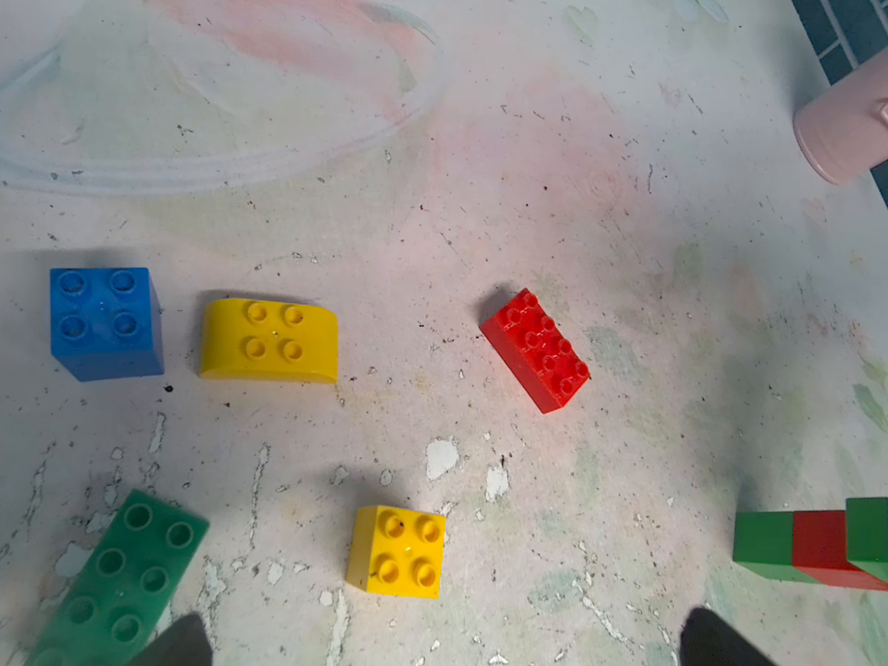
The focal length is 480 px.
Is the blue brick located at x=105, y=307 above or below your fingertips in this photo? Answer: In the photo, the blue brick located at x=105, y=307 is above the fingertips.
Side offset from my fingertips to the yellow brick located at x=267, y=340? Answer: I need to move sideways to line up with the yellow brick located at x=267, y=340, and the move is 82 millimetres to the left.
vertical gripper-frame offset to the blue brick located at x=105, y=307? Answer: The TCP, moving up or down in the tool frame to center on the blue brick located at x=105, y=307, needs to go 17 millimetres up.
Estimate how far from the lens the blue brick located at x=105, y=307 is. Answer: The camera sees the blue brick located at x=105, y=307 at a depth of 184 millimetres.
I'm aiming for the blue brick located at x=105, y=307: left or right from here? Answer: To grasp the blue brick located at x=105, y=307, the jaws have to slide left.
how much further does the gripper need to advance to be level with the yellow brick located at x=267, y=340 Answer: In the pointing direction, the distance still to close between the jaws and the yellow brick located at x=267, y=340 is 138 millimetres.
